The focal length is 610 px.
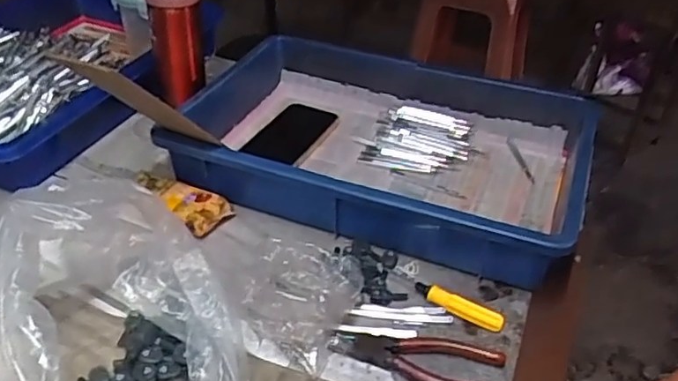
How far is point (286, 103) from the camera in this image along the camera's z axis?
800 mm

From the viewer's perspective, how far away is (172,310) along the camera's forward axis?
0.508 metres

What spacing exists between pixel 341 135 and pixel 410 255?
21.3cm

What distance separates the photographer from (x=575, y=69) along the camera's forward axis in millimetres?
1735

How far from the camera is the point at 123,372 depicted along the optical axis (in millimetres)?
475

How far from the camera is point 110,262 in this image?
50.6 cm

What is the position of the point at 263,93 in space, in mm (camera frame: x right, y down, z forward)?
(-104, -133, 833)

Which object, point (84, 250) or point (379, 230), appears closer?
point (84, 250)

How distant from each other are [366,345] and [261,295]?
3.91 inches

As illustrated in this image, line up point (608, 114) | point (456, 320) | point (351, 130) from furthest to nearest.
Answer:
point (608, 114), point (351, 130), point (456, 320)

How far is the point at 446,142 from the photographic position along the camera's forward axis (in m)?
0.713

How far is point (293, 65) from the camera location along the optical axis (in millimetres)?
813

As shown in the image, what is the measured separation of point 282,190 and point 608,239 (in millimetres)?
1035

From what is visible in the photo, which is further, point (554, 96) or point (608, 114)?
point (608, 114)

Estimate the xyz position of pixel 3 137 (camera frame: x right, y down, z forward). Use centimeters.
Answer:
(-35.9, -5.7, 65.0)

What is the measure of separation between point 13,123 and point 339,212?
1.212 ft

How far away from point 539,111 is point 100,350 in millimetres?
523

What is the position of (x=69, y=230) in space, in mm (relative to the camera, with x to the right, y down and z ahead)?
(-202, 30, 455)

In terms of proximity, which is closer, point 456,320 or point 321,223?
point 456,320

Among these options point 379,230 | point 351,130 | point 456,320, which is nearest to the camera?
point 456,320

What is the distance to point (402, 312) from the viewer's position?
0.536 metres

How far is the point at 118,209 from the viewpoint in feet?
1.579

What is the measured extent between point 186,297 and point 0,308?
0.456ft
